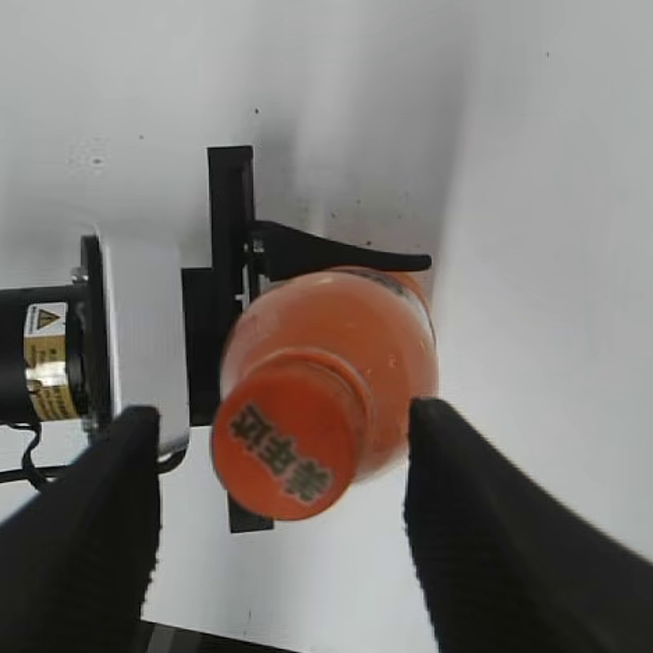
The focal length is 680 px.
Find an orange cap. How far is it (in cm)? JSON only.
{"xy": [293, 423], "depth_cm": 11.9}
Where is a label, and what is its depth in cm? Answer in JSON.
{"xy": [45, 319], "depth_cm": 24.7}
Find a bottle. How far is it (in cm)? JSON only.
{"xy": [330, 355], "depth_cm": 13.2}
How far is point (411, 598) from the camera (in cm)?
38.1
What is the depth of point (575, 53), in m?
0.324
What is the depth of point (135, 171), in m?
0.372
